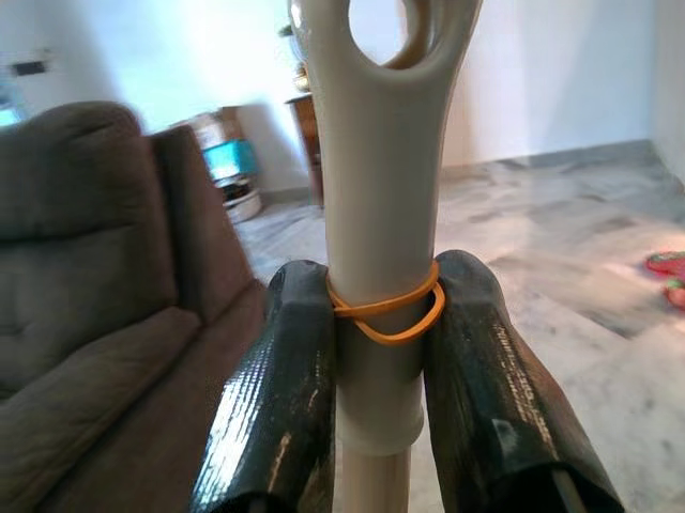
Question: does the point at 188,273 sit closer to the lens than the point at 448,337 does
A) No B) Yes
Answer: A

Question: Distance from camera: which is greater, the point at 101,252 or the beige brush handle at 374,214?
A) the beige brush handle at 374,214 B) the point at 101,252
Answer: B

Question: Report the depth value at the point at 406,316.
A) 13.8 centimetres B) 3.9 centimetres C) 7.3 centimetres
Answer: C

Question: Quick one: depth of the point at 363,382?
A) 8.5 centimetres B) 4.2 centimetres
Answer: A

